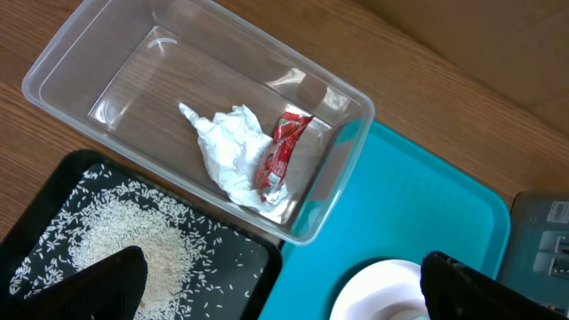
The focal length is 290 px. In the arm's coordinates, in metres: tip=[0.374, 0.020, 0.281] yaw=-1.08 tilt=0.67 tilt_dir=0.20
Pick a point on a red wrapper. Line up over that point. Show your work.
Red wrapper: at (293, 123)
Where the gripper would land: (235, 227)
Offset right in the image ≈ 0.072 m
Offset up in the image ≈ 0.139 m
Image right, in the arm's axes = (cos(yaw), sin(yaw)) = (cos(-1.08), sin(-1.08)) = (0.471, -0.882)
Image up, in the arm's axes = (-sin(yaw), cos(yaw)) = (0.882, 0.471)
Move = offset right · image right + offset up · image up = 0.072 · (0.471, -0.882) + 0.139 · (0.882, 0.471) = (0.157, 0.002) m
Goal = tip + move = (0.374, 0.020) + (0.157, 0.002) = (0.531, 0.022) m
Length of the move = √(0.157² + 0.002²) = 0.157 m
Lined up already (within 0.02 m)? 0.157 ≥ 0.02, so no
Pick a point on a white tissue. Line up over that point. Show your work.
White tissue: at (234, 142)
Where the gripper would land: (235, 227)
Offset right in the image ≈ -0.007 m
Offset up in the image ≈ 0.100 m
Image right, in the arm's axes = (cos(yaw), sin(yaw)) = (cos(-1.08), sin(-1.08)) = (0.471, -0.882)
Image up, in the arm's axes = (-sin(yaw), cos(yaw)) = (0.882, 0.471)
Move = offset right · image right + offset up · image up = -0.007 · (0.471, -0.882) + 0.100 · (0.882, 0.471) = (0.085, 0.053) m
Goal = tip + move = (0.374, 0.020) + (0.085, 0.053) = (0.459, 0.073) m
Length of the move = √(0.085² + 0.053²) = 0.100 m
Lined up already (within 0.02 m)? 0.100 ≥ 0.02, so no
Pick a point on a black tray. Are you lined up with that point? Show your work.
Black tray: at (19, 244)
Where the gripper would land: (235, 227)
Offset right in the image ≈ -0.234 m
Offset up in the image ≈ -0.019 m
Image right, in the arm's axes = (cos(yaw), sin(yaw)) = (cos(-1.08), sin(-1.08)) = (0.471, -0.882)
Image up, in the arm's axes = (-sin(yaw), cos(yaw)) = (0.882, 0.471)
Move = offset right · image right + offset up · image up = -0.234 · (0.471, -0.882) + (-0.019) · (0.882, 0.471) = (-0.127, 0.197) m
Goal = tip + move = (0.374, 0.020) + (-0.127, 0.197) = (0.247, 0.217) m
Length of the move = √((-0.127)² + 0.197²) = 0.234 m
Lined up (within 0.02 m)? 0.234 ≥ 0.02, so no
